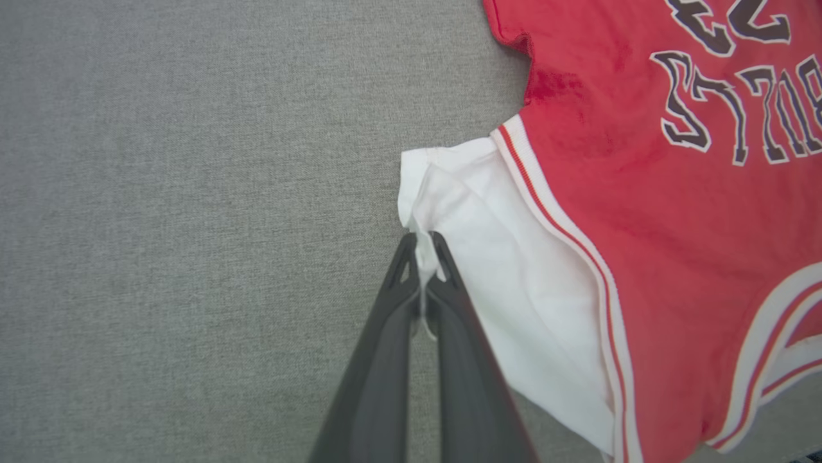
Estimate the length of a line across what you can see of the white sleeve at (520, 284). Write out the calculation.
Physical size ≈ 14.6 cm
Opposite edges: (430, 148), (613, 422)
Apparent size = √((613 − 430)² + (422 − 148)²) = 329 px
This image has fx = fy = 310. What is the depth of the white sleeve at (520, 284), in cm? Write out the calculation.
Depth = focal length × physical size ÷ apparent size = 310 × 14.6 ÷ 329 = 13.8 cm
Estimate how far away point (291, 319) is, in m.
0.136
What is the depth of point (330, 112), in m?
0.159
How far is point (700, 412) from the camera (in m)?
0.129
